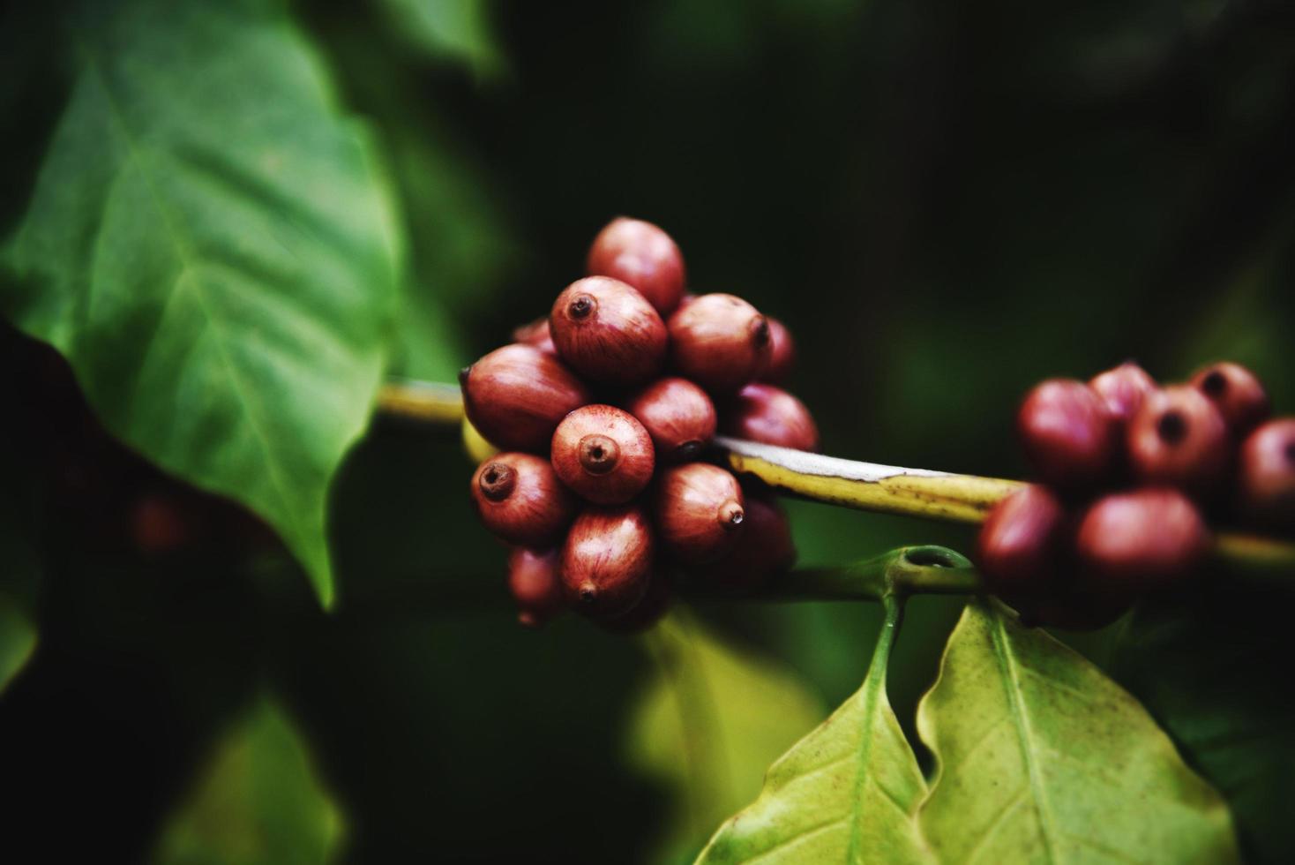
dist the coffee cherry @ [520, 396] to the cluster of coffee cherries @ [631, 440] (inches):
0.6
sensor-to-red coffee cherry @ [1139, 543] distance (inches):
4.5
the cluster of coffee cherries @ [631, 440] z distance from camera (inches):
5.2
the red coffee cherry @ [1139, 543] → the surface at [325, 169] length (inches):
5.1
range to the coffee cherry @ [520, 396] (inches):
5.4
the surface at [610, 575]–the surface at [42, 214] distance (inches):
4.1
camera range gap the surface at [201, 382] over the surface at [610, 575] (inches):
1.4
